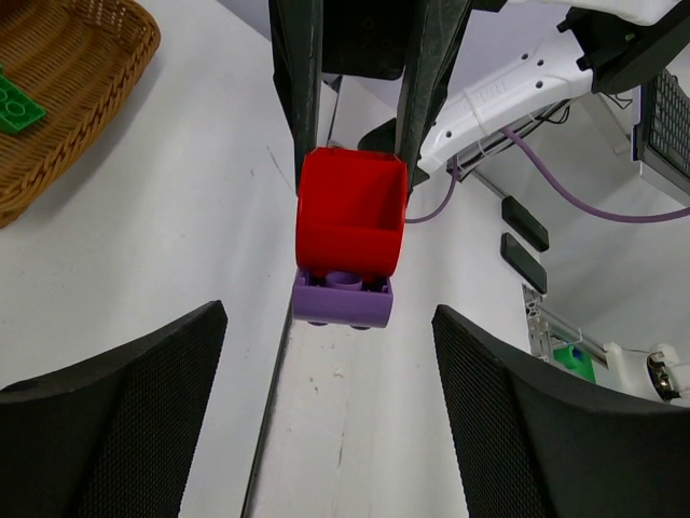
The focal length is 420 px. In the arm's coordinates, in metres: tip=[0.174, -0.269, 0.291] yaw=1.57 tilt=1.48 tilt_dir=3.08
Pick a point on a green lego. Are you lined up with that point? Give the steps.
Green lego: at (16, 103)
Spot straight below the gripper: (326, 311)
Offset right in the picture: about -0.171 m
Offset up in the picture: about 0.238 m
Picture right, in the arm's axes = (cos(yaw), sin(yaw)) = (cos(1.57), sin(1.57)) = (0.001, 1.000)
Picture up, in the arm's axes = (-sin(yaw), cos(yaw)) = (-1.000, 0.001)
Move = offset right * picture right + offset up * picture up = -0.171 * (0.001, 1.000) + 0.238 * (-1.000, 0.001) = (-0.238, -0.171) m
Goal = tip + move = (0.174, -0.269) + (-0.238, -0.171) = (-0.064, -0.440) m
Length of the move = sqrt((-0.238)^2 + (-0.171)^2) = 0.293 m
Lined up (within 0.02 m)? 0.293 >= 0.02, so no
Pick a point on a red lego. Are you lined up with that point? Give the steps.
Red lego: at (350, 210)
Spot straight below the gripper: (326, 311)
Offset right in the picture: about -0.016 m (measured in the arm's xy plane; from this camera angle, the point appears right of the landing spot)
Offset up in the picture: about 0.015 m
Picture right, in the arm's axes = (cos(yaw), sin(yaw)) = (cos(1.57), sin(1.57)) = (0.001, 1.000)
Picture up, in the arm's axes = (-sin(yaw), cos(yaw)) = (-1.000, 0.001)
Move = offset right * picture right + offset up * picture up = -0.016 * (0.001, 1.000) + 0.015 * (-1.000, 0.001) = (-0.015, -0.016) m
Goal = tip + move = (0.174, -0.269) + (-0.015, -0.016) = (0.159, -0.285) m
Length of the move = sqrt((-0.015)^2 + (-0.016)^2) = 0.022 m
Lined up (within 0.02 m)? 0.022 >= 0.02, so no
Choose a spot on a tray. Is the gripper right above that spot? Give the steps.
Tray: at (76, 65)
Spot straight below the gripper: (326, 311)
Offset right in the picture: about -0.155 m
Offset up in the picture: about 0.334 m
Picture right, in the arm's axes = (cos(yaw), sin(yaw)) = (cos(1.57), sin(1.57)) = (0.001, 1.000)
Picture up, in the arm's axes = (-sin(yaw), cos(yaw)) = (-1.000, 0.001)
Move = offset right * picture right + offset up * picture up = -0.155 * (0.001, 1.000) + 0.334 * (-1.000, 0.001) = (-0.334, -0.155) m
Goal = tip + move = (0.174, -0.269) + (-0.334, -0.155) = (-0.160, -0.424) m
Length of the move = sqrt((-0.334)^2 + (-0.155)^2) = 0.368 m
Lined up (within 0.02 m)? 0.368 >= 0.02, so no
